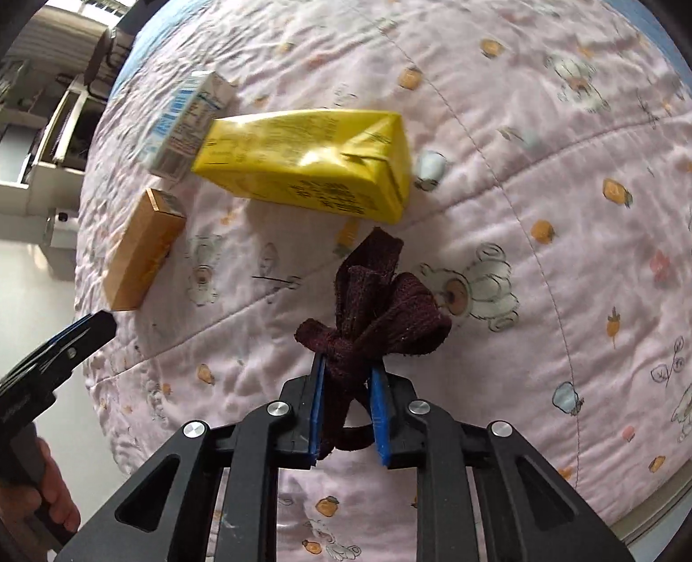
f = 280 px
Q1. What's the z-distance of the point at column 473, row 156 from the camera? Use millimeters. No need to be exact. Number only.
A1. 131

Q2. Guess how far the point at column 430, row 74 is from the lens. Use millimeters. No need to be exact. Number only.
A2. 139

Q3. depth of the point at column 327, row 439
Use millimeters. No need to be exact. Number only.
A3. 107

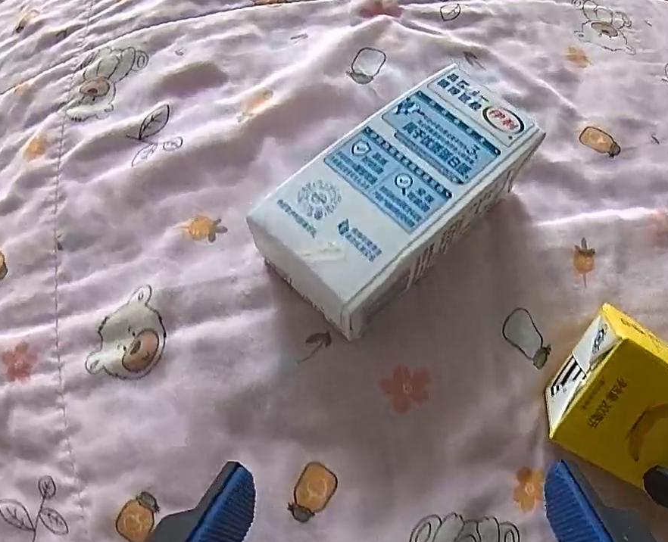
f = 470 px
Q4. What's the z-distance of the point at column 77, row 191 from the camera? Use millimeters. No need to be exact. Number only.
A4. 205

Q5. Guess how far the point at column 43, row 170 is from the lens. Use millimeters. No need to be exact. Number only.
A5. 211

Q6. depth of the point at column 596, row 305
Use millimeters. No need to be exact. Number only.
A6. 181

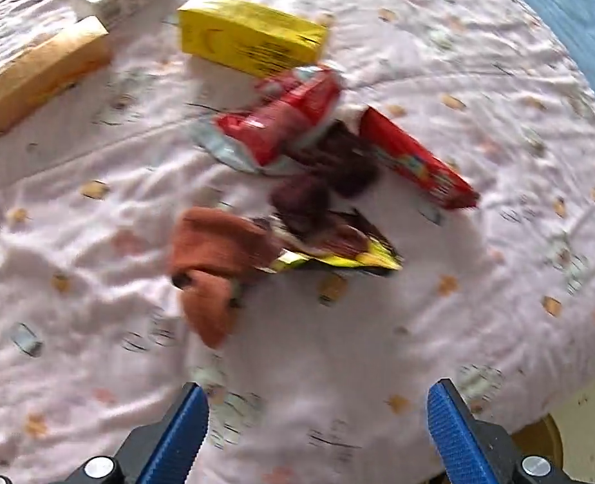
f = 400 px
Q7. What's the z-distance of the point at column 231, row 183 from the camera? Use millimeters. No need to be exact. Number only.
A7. 283

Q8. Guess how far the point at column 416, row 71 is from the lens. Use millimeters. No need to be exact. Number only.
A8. 346

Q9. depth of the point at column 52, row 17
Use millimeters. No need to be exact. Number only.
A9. 323

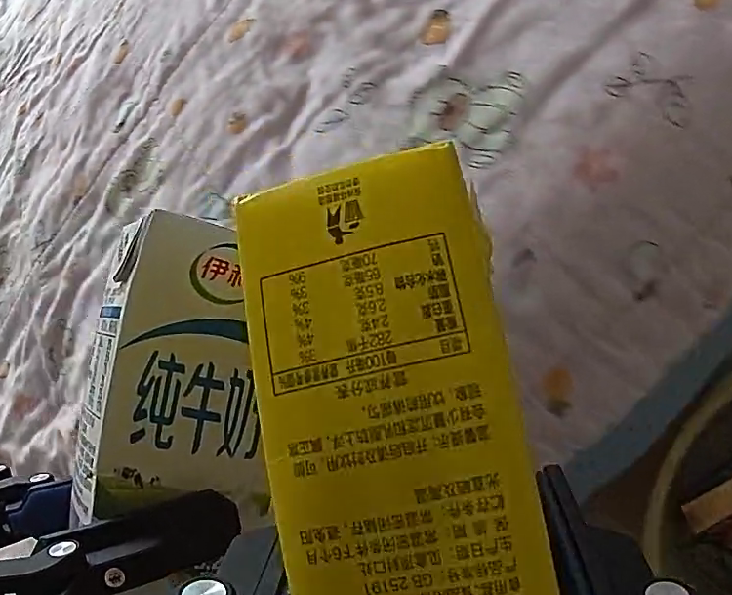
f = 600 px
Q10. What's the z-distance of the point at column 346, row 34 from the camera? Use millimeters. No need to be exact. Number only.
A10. 302

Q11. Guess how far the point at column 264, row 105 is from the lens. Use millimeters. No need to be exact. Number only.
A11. 323

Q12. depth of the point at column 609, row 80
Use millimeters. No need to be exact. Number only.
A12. 223

